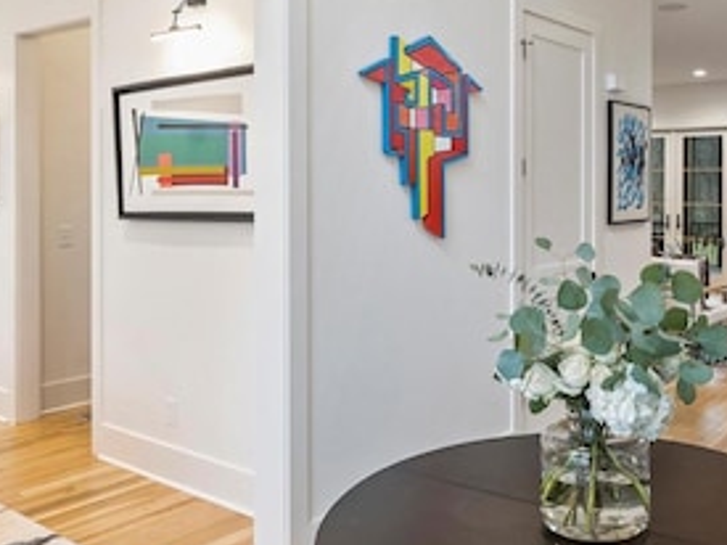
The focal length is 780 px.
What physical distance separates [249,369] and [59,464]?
1.38 meters

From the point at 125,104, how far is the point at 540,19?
2065mm

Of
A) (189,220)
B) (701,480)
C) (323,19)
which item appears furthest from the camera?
(189,220)

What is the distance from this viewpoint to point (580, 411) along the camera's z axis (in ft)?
4.35

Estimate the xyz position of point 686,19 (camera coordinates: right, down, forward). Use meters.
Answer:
(2.72, -2.14, 6.00)

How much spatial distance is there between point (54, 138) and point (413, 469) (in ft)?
13.8

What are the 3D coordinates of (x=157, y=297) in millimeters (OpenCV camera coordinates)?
(-915, 95, 3968)

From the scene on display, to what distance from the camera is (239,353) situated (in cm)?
357

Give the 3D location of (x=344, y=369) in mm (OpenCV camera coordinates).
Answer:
(-41, 350, 3042)

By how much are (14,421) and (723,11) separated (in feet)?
18.5

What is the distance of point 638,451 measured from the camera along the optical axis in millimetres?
1346

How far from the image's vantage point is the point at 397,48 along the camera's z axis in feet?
10.1

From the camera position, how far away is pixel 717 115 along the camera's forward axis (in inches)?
381

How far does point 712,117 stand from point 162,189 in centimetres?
838

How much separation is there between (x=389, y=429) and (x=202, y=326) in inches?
40.8

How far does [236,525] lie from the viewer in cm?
348

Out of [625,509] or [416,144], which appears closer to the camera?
[625,509]

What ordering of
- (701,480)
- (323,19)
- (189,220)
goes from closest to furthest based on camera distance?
(701,480)
(323,19)
(189,220)

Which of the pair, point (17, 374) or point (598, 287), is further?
point (17, 374)

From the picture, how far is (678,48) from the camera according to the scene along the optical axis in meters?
7.44

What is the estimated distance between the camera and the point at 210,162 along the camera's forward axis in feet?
11.9

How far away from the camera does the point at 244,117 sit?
138 inches

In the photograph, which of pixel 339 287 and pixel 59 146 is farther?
pixel 59 146
